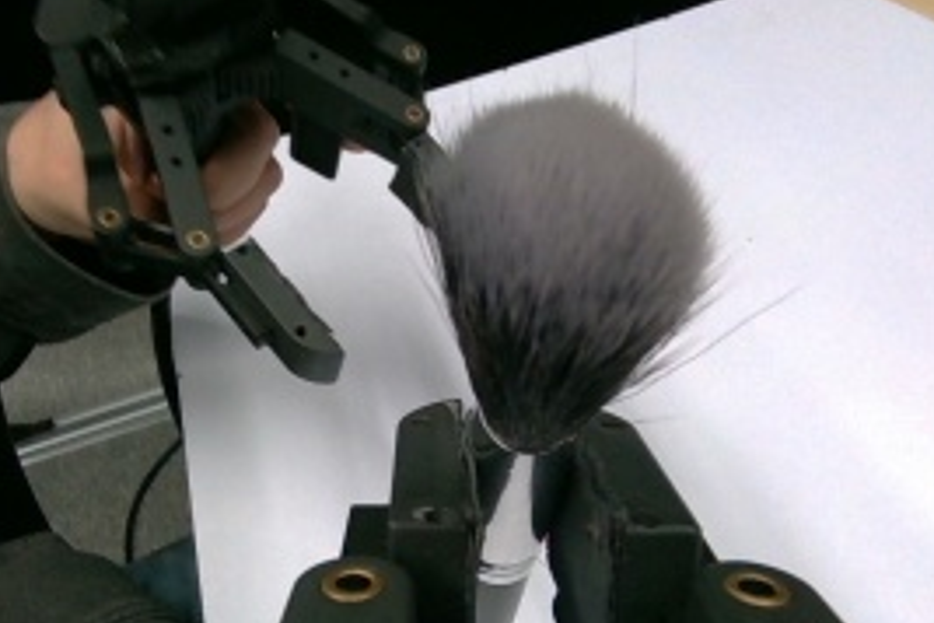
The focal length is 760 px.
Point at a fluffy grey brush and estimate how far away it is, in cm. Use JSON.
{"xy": [571, 232], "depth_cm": 7.0}
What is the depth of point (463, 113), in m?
0.49
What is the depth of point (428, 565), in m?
0.08
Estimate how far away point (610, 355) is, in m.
0.07
